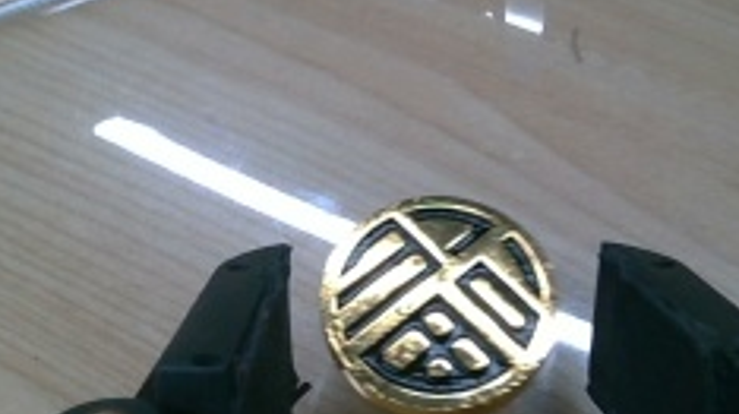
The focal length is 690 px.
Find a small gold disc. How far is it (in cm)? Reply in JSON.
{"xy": [437, 282], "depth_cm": 9.5}
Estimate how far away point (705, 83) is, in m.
0.147
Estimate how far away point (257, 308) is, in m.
0.080
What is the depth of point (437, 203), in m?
0.100
